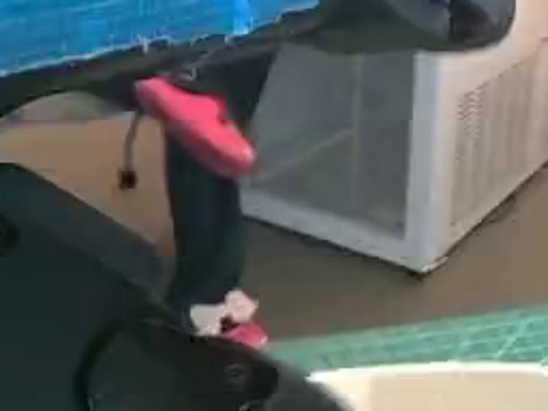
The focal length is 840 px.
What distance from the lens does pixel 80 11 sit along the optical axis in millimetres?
65

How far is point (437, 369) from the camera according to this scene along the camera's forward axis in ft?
0.869

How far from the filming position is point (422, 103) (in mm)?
1926

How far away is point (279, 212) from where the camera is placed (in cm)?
227.8

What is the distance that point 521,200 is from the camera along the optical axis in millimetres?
2428

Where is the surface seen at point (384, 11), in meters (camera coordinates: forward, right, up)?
(0.132, 0.018, 0.031)

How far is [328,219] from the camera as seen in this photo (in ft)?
7.181

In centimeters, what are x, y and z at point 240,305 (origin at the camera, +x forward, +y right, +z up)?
(168.3, -6.4, -19.7)

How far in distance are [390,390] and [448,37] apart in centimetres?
14.7

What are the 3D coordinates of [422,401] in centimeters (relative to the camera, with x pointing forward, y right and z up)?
(26.5, 4.7, -6.2)

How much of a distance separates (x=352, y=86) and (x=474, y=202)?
0.469 m

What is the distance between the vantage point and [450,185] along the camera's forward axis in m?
2.051

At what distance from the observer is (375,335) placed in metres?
0.408

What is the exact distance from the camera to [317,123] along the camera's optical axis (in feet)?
6.963
